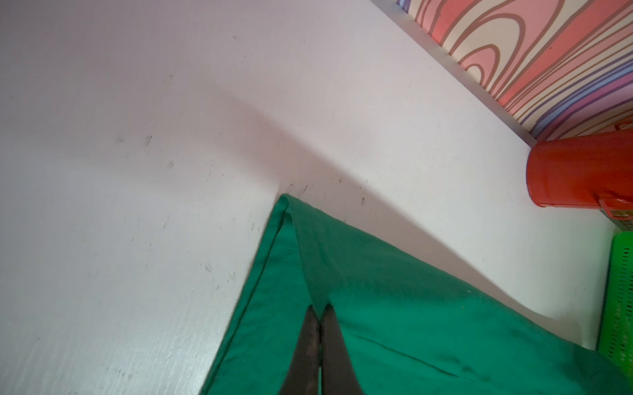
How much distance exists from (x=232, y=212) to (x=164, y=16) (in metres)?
0.125

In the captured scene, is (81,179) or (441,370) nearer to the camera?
(81,179)

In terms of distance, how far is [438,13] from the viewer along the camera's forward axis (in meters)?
0.235

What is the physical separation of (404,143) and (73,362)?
281 mm

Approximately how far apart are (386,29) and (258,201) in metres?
0.194

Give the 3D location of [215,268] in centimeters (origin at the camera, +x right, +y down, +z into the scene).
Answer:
(-7.1, 4.9, 15.5)

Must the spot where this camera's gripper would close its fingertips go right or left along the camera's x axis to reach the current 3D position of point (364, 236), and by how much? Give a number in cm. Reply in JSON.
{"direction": "right", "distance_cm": 4.3}

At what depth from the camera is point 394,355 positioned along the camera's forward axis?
0.675 ft

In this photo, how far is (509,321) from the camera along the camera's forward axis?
0.891ft

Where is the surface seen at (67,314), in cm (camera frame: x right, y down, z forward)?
(-14.1, 6.3, 12.4)

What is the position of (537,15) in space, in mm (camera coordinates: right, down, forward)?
(209, -159, 211)

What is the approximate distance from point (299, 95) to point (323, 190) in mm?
74

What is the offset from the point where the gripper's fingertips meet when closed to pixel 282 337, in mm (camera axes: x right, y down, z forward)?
(-27, 54, 79)

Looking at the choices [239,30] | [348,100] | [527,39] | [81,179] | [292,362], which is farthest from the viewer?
[527,39]

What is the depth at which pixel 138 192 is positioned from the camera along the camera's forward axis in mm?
137

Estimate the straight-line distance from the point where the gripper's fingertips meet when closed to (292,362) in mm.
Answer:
29

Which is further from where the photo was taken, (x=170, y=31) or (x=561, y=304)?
(x=561, y=304)

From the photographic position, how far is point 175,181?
144 millimetres

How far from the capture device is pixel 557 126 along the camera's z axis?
0.324 meters

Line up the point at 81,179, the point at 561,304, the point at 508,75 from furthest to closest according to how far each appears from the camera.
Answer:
the point at 561,304 → the point at 508,75 → the point at 81,179

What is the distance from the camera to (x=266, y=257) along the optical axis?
168mm

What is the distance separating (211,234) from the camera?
0.153 metres

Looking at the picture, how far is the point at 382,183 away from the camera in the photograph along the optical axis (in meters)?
0.213

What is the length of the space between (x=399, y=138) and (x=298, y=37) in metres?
0.125

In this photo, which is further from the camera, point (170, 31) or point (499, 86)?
point (499, 86)

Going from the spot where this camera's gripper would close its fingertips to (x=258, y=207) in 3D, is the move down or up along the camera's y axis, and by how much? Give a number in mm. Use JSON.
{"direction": "up", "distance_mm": 41}

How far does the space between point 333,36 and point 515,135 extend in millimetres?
284
